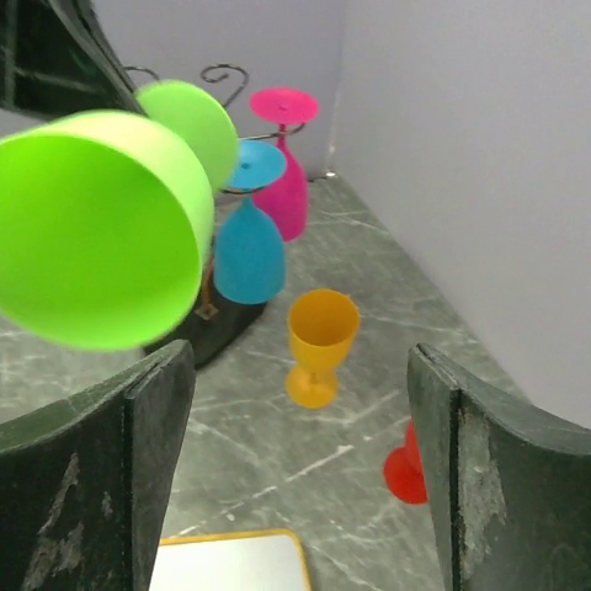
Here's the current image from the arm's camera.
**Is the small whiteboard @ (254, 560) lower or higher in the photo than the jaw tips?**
The small whiteboard @ (254, 560) is lower in the photo.

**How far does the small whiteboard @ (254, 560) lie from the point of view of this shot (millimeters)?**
495 millimetres or so.

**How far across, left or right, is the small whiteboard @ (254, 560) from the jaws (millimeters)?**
From here, 64 millimetres left.

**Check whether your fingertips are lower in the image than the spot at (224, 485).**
No.

